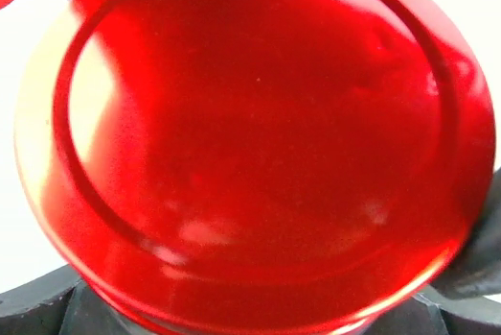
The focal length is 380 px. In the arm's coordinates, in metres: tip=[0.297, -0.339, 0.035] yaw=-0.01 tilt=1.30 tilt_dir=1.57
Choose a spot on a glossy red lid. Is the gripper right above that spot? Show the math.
Glossy red lid: pixel (255, 136)
Where the gripper would land: (240, 234)
Gap right in the image ≈ 0.006 m
Gap up in the image ≈ -0.018 m (as if seen from straight overhead; perspective puts the point's pixel above the landing spot)
Image right, in the arm's axes = (cos(yaw), sin(yaw)) = (cos(-0.01), sin(-0.01)) = (1.000, -0.010)
Image up, in the arm's axes = (-sin(yaw), cos(yaw)) = (0.010, 1.000)
Move = gap right × image right + gap up × image up = 0.006 × (1.000, -0.010) + (-0.018) × (0.010, 1.000) = (0.006, -0.018) m
Goal = tip + move = (0.297, -0.339) + (0.006, -0.018) = (0.303, -0.357) m
Distance to move = √(0.006² + (-0.018)²) = 0.019 m
Lined up (within 0.02 m)? 0.019 < 0.02, so yes
